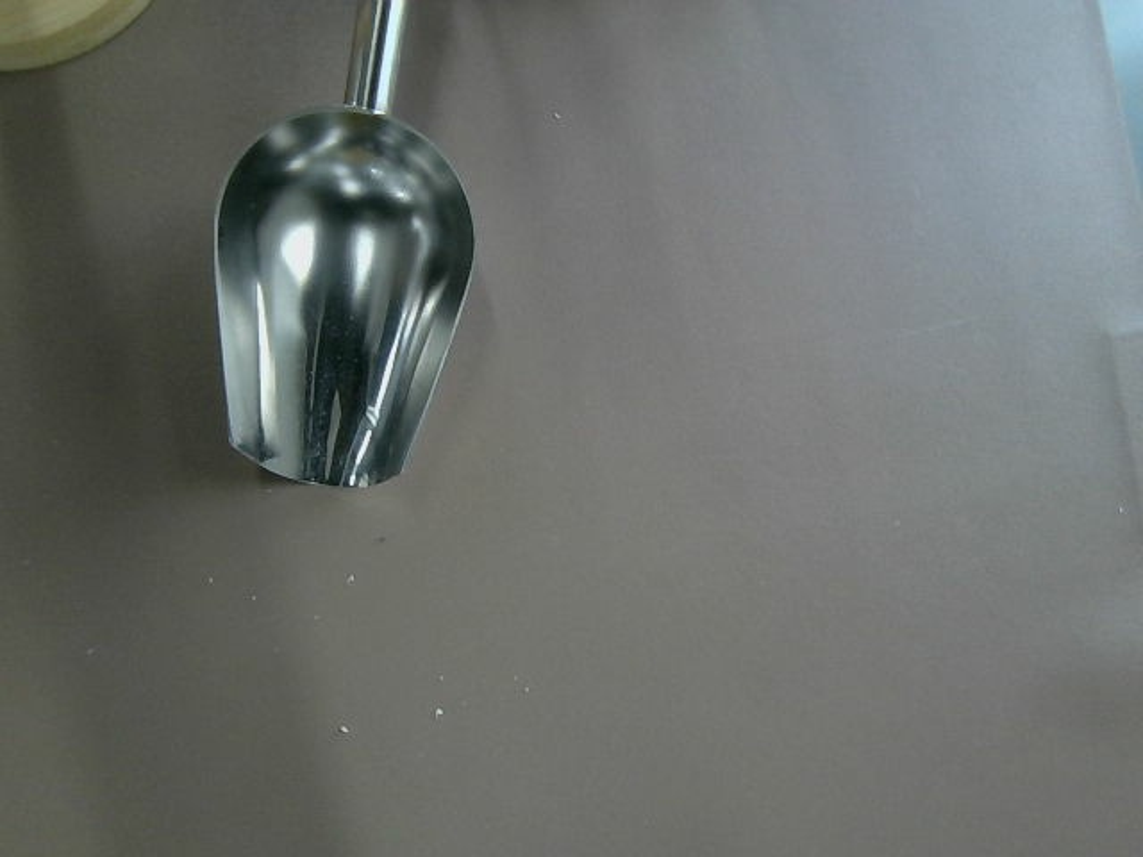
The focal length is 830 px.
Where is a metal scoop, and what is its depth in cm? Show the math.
Pixel: (343, 259)
Edges: (216, 242), (472, 242)
Span in pixels = 472 - 216 = 256 px
Real span ≈ 9.5 cm
Depth = focal length · real span / span in pixels = 830 · 9.5 / 256 = 30.8 cm
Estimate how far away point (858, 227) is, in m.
0.39
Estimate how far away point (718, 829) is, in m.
0.37
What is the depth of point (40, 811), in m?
0.33
